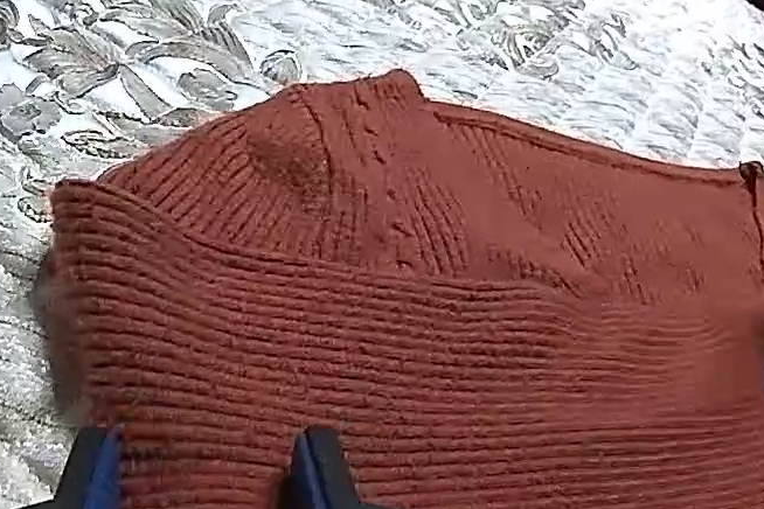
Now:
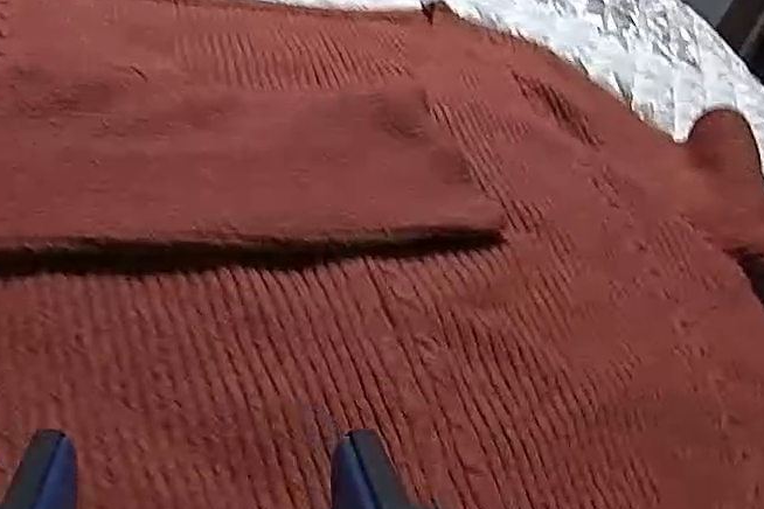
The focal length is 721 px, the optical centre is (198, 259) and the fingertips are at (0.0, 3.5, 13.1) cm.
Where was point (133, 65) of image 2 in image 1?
[540, 262]
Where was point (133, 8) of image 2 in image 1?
[506, 154]
